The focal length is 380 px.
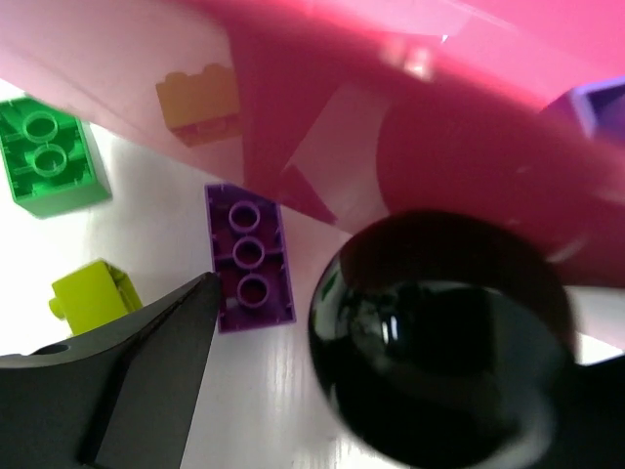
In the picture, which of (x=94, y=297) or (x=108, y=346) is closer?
(x=108, y=346)

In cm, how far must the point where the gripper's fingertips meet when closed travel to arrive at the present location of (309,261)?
3.6

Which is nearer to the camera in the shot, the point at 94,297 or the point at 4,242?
the point at 94,297

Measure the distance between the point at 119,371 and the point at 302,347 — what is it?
10.8 cm

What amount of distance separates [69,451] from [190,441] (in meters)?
0.105

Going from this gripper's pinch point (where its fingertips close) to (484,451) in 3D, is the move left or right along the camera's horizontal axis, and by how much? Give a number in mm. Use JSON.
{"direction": "right", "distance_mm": 35}

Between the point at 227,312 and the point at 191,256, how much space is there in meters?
0.038

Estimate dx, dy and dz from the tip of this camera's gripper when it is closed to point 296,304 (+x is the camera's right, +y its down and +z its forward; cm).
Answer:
(-0.1, 1.3, 2.9)

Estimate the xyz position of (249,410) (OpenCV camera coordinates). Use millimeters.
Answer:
(-27, 73, 164)

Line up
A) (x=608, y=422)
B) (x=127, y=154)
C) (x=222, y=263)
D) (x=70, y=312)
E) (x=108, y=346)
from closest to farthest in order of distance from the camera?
(x=608, y=422), (x=108, y=346), (x=70, y=312), (x=222, y=263), (x=127, y=154)

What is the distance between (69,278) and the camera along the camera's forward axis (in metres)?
0.137

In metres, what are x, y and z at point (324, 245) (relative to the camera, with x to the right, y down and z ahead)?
(0.006, 0.003, 0.188)

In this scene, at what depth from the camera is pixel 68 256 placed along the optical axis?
16.8cm

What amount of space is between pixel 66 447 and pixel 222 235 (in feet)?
0.347

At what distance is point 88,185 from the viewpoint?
157 mm

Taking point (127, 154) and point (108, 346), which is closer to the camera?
point (108, 346)

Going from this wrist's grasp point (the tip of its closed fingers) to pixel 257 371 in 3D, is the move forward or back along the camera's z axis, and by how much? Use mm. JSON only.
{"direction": "forward", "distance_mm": 19}

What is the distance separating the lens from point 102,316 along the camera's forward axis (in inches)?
5.35

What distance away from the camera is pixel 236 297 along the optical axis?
15.5 centimetres

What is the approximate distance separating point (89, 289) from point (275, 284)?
69mm

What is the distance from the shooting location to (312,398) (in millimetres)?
169

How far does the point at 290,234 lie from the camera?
0.187 meters

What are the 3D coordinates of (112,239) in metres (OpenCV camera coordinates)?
(-0.091, 0.000, 0.173)

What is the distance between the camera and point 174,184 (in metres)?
0.184

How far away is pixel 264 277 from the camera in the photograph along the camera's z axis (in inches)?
6.22

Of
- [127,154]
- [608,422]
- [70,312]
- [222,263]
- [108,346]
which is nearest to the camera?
[608,422]

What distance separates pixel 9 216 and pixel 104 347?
5.26 inches
